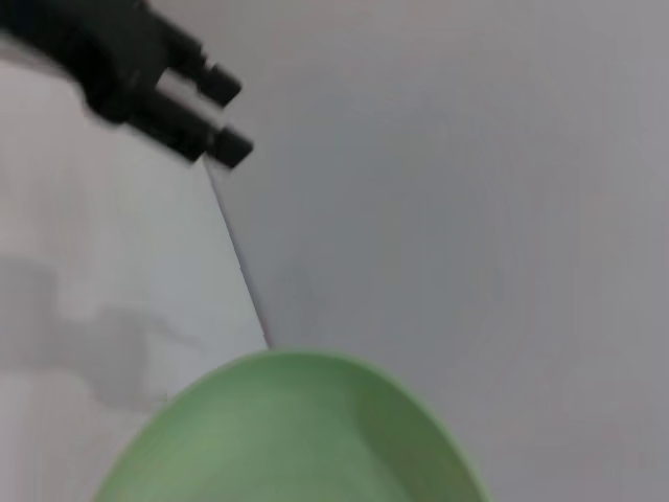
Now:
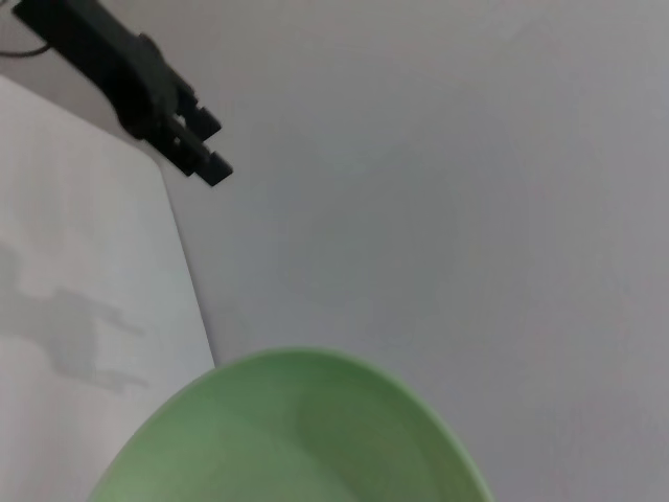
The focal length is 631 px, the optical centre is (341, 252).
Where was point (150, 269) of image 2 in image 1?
[185, 258]
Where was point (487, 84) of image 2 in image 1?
[538, 0]
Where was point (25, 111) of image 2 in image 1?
[30, 105]
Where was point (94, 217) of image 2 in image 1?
[118, 212]
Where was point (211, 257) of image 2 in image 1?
[251, 234]
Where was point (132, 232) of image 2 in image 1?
[162, 220]
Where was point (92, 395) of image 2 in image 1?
[130, 420]
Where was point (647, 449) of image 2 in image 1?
out of view
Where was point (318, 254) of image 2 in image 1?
[359, 226]
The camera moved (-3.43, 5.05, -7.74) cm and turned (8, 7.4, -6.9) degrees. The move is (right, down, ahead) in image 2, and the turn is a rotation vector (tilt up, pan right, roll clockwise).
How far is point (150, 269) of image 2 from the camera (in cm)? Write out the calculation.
Match in image 1: (185, 258)
Lens distortion: small
With the camera's turn undone = (185, 258) rotated by (-8, -7.4, 6.9) degrees = (88, 324)
Shift in x = 88 - 150 = -62 px
Pixels from centre = 88 - 341 = -253 px
Depth = (focal length * move right - pixels from centre * move ahead) / shift = (631 * (-3.43) - (-253) * (-7.74)) / (-62) = (-2164.33 - 1958.22) / (-62) = -4122.55 / (-62) = 66.5 cm
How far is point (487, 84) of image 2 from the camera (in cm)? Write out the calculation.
Match in image 1: (538, 0)
Lens distortion: small
With the camera's turn undone = (538, 0) rotated by (-8, -7.4, 6.9) degrees = (467, 122)
Shift in y = 122 - 84 = 38 px
Pixels from centre = 122 - 252 = -130 px
Depth = (focal length * move down - pixels from centre * move ahead) / shift = (631 * 5.05 - (-130) * (-7.74)) / 38 = (3186.55 - 1006.2) / 38 = 2180.35 / 38 = 57.4 cm
